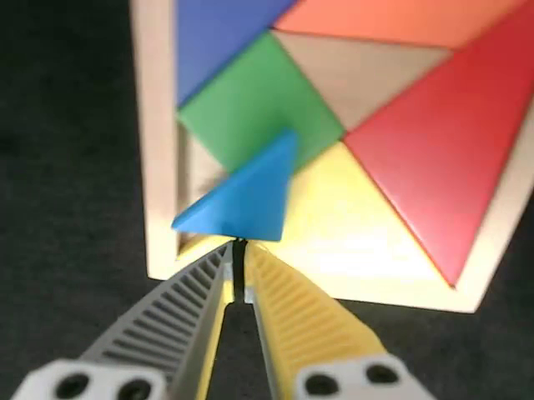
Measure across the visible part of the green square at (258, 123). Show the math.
Actual span ≈ 3.6 cm
Opposite edges: (217, 160), (308, 80)
Span in pixels = √((308 - 217)² + (160 - 80)²) = 121 px
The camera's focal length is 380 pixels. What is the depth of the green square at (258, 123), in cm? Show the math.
Depth = focal length · actual span / span in pixels = 380 · 3.6 / 121 = 11.3 cm
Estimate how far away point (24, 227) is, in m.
0.138
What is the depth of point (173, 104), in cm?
11.3
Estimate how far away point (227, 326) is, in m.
0.155
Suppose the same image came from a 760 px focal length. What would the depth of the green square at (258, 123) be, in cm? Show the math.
Depth = focal length · actual span / span in pixels = 760 · 3.6 / 121 = 22.6 cm
